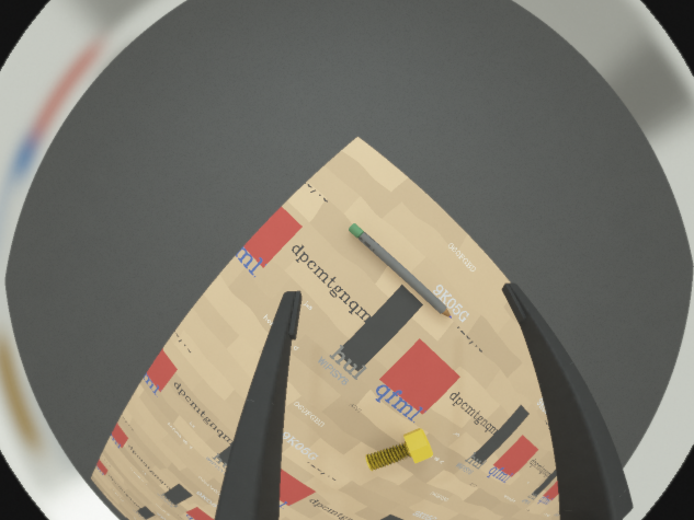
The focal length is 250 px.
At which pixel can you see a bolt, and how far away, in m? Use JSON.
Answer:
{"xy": [411, 446], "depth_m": 0.138}

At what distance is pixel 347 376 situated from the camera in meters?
0.165

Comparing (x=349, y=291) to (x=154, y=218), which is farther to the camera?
(x=154, y=218)

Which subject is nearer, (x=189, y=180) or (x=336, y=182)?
(x=336, y=182)

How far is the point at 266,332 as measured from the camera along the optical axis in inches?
6.63

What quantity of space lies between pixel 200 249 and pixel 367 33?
1.848 meters

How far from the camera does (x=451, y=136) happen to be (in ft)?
3.743

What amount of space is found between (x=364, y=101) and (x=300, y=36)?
879 mm

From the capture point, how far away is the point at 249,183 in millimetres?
1121

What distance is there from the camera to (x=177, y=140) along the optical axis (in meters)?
1.165

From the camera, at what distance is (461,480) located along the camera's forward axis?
5.92 inches

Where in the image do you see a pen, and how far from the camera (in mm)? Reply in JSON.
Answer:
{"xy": [399, 269], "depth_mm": 165}

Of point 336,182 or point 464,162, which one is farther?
point 464,162

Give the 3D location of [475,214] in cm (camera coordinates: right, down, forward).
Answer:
(64.0, -23.0, 109.4)

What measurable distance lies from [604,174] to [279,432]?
2536 millimetres

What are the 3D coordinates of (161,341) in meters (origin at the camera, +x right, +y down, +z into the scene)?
(-1.031, 0.452, 1.040)

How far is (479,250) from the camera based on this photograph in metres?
0.173

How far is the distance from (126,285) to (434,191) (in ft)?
6.070

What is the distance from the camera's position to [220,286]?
172 mm
